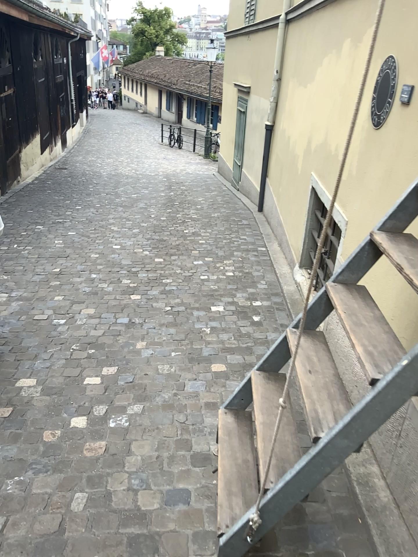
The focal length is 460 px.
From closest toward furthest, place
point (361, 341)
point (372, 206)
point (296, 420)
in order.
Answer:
point (361, 341) < point (296, 420) < point (372, 206)

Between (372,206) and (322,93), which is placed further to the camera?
(322,93)

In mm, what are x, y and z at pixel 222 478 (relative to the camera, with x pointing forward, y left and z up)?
(1658, -50, -739)

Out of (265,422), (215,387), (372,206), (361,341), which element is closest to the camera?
(361,341)

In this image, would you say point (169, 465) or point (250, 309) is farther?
point (250, 309)

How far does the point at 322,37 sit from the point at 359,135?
6.43ft

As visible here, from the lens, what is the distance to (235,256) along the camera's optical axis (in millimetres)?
4898

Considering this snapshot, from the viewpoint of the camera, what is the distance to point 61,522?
5.49ft

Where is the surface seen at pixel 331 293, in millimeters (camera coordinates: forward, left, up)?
(1535, -407, -71)

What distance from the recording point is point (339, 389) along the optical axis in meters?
1.42

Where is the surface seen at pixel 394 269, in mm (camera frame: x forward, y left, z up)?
(1959, -786, 11)

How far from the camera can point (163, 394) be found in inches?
97.7

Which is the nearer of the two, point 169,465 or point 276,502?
point 276,502

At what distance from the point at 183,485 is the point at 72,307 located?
2.10 metres

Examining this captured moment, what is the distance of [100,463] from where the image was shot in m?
1.96

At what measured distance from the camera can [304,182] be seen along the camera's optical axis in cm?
447

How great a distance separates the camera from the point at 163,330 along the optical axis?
3.24 metres

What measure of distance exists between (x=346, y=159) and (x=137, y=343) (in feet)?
5.70

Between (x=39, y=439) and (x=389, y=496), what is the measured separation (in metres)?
1.48

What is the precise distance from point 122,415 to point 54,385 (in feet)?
1.61

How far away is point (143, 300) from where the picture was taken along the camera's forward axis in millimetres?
3779

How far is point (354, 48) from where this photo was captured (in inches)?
120

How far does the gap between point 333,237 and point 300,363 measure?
227 centimetres
